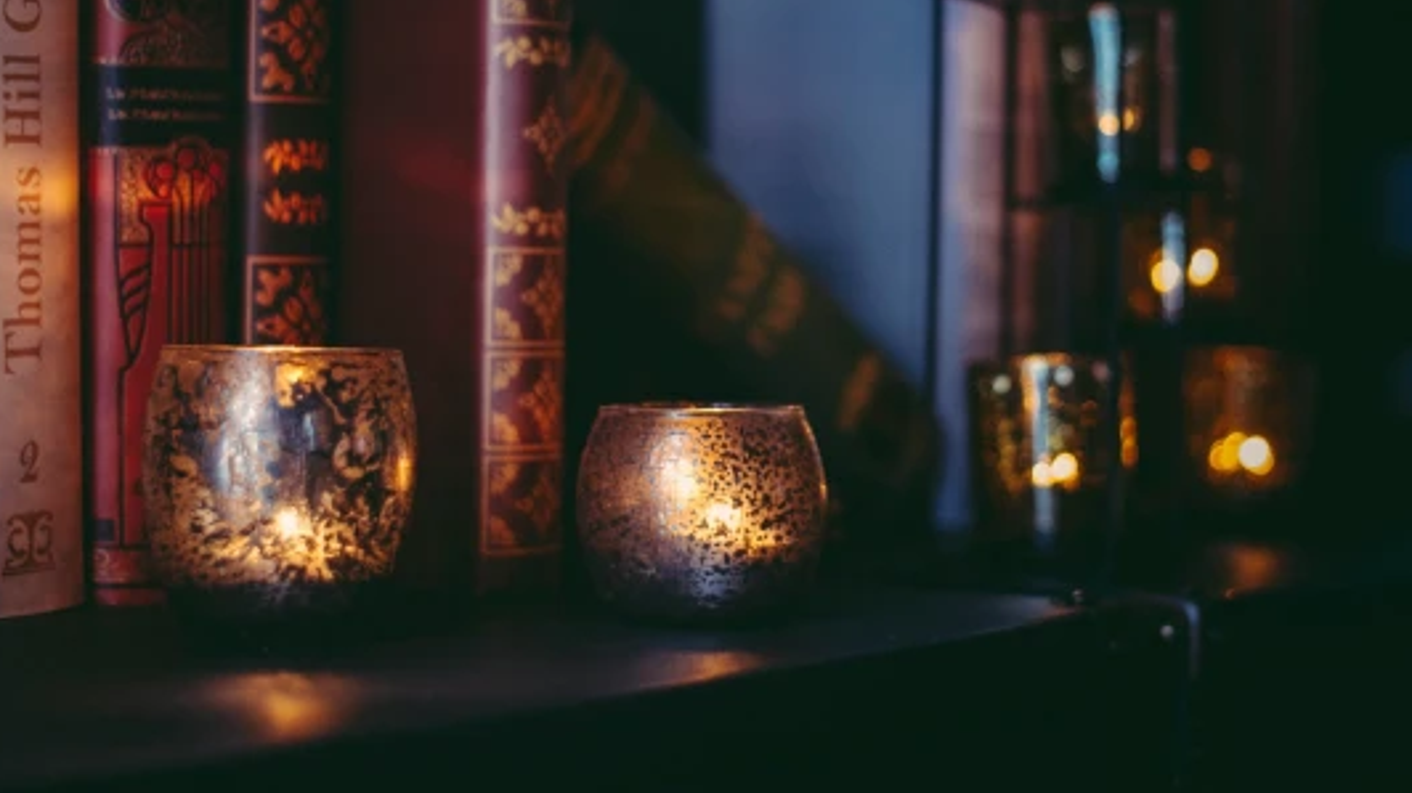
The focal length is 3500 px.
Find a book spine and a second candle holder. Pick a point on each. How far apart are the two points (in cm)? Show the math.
Book spine: pixel (1, 179), depth ~ 93.0 cm
Second candle holder: pixel (702, 510), depth ~ 92.2 cm
Offset across the image ~ 20.6 cm
Depth offset = 93.0 - 92.2 = 0.8 cm
Straight-line distance = sqrt(offset across the image**2 + depth offset**2) = sqrt(20.6**2 + 0.8**2) = 20.6 cm
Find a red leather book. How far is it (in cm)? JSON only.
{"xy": [157, 110], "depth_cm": 96.2}
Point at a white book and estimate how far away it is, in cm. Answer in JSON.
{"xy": [874, 128], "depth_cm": 128.0}
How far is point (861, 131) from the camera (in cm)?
128.4
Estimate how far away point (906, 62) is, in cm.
126.8
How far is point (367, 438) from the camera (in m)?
0.894
